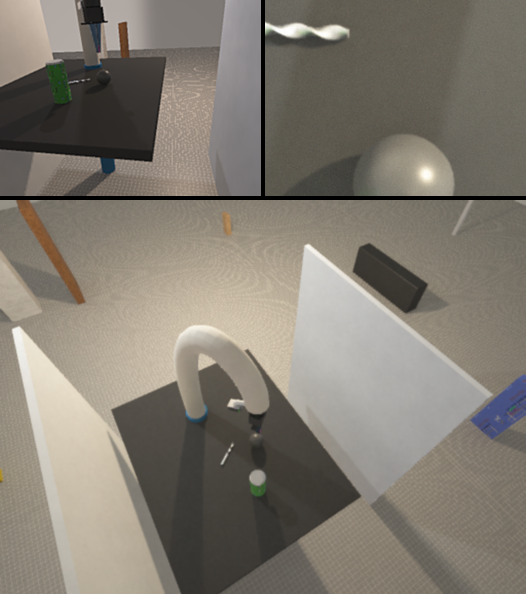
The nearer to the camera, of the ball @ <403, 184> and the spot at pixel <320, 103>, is the ball @ <403, 184>.
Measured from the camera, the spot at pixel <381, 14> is 26.7 cm away.
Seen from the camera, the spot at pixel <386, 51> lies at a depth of 26.8 cm.
